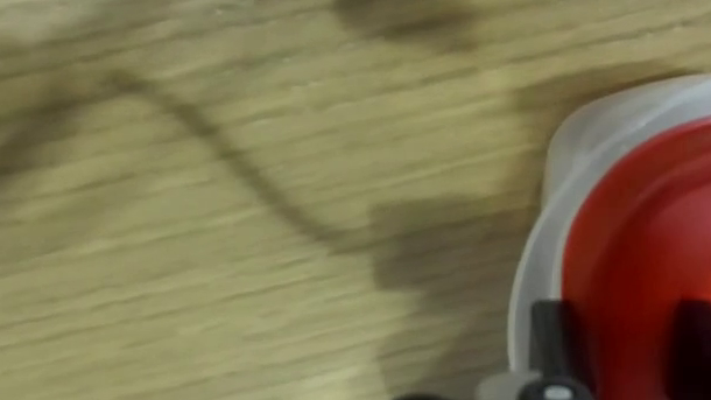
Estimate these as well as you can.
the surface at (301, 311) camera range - 26 cm.
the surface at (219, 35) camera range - 23 cm.
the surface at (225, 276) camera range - 26 cm.
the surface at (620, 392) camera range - 17 cm.
